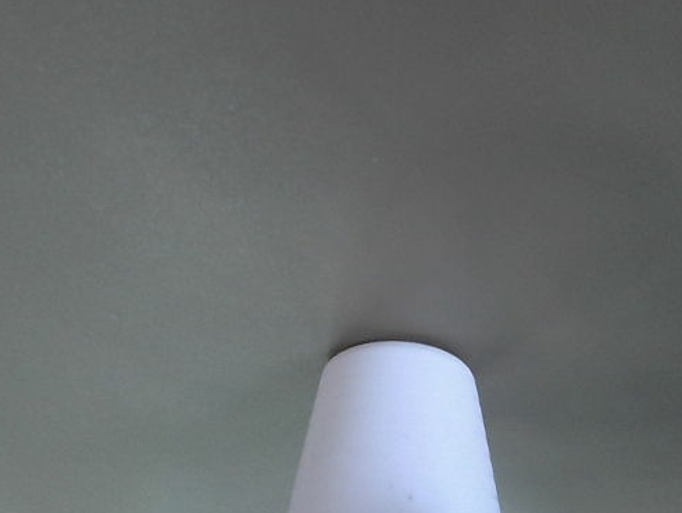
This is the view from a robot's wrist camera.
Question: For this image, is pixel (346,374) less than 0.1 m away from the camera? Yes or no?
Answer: no

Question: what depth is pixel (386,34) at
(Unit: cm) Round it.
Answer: About 13 cm from the camera.

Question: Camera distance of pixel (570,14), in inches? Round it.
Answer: The camera is 5 in from pixel (570,14).

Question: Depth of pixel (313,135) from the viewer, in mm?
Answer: 153 mm.

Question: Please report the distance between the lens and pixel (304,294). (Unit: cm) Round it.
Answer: About 21 cm from the camera.

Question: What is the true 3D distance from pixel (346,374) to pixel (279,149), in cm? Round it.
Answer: I'd say 10 cm.

